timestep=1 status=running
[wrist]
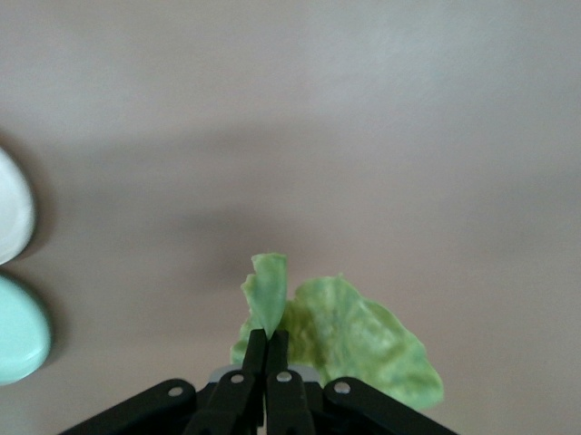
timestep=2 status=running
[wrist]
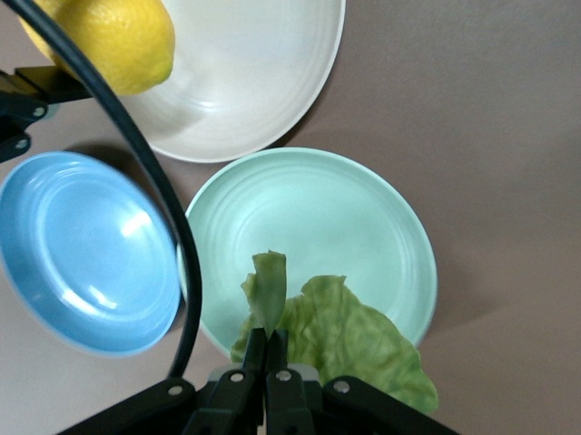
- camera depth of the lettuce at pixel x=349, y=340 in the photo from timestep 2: 15.3 cm
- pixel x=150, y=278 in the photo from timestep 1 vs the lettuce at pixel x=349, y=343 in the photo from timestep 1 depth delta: 34.2 cm
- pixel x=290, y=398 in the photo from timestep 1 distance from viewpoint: 10.2 cm
